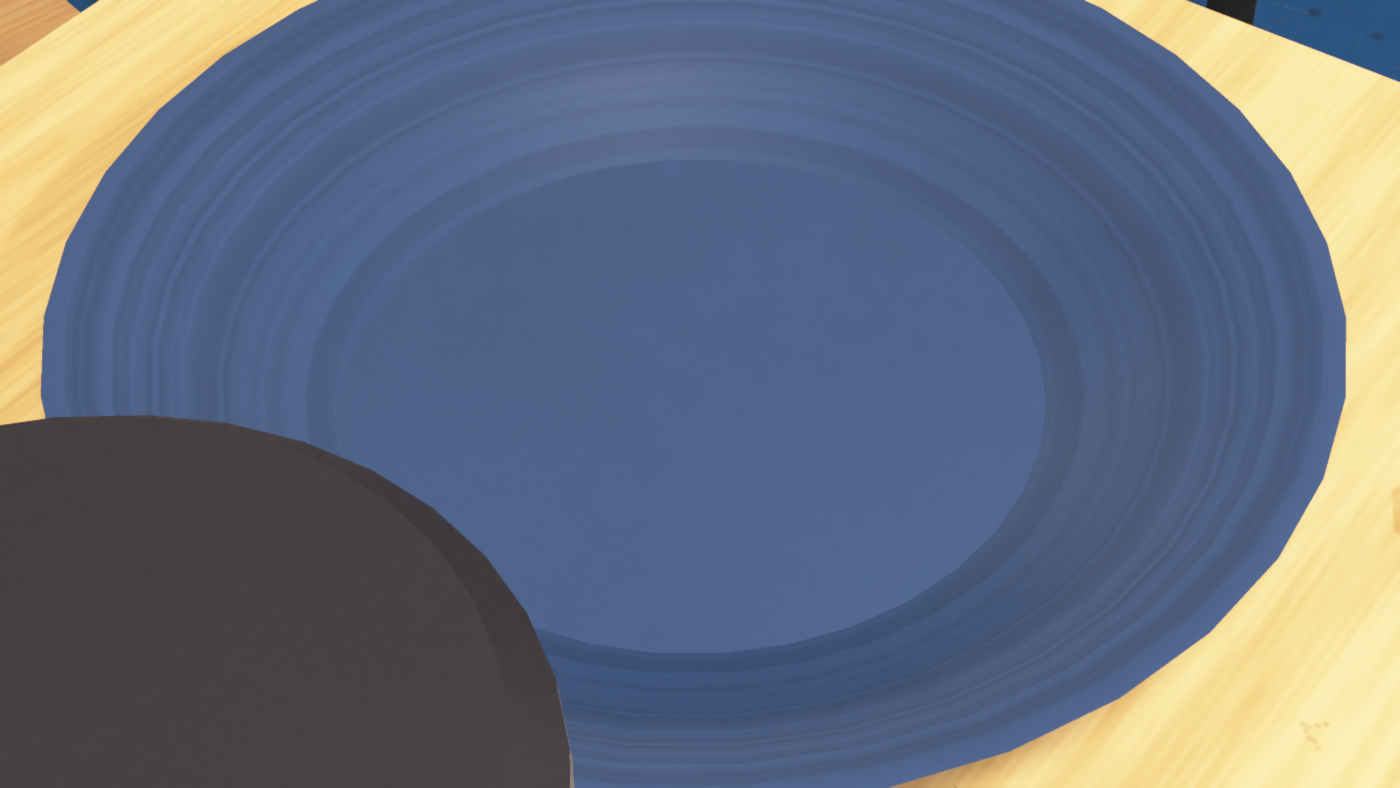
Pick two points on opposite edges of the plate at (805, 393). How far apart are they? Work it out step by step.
Real size ≈ 16.6 cm
Edge pixels: (40, 393), (1345, 393)
Size in pixels = 1345 − 40 = 1305 px
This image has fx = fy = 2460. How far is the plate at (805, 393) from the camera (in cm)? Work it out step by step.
Depth = focal length × real size / size in pixels = 2460 × 16.6 / 1305 = 31.3 cm
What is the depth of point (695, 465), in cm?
32.9
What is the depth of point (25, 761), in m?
0.165
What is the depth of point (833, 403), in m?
0.337
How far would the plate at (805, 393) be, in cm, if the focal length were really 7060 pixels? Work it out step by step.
Depth = focal length × real size / size in pixels = 7060 × 16.6 / 1305 = 89.8 cm
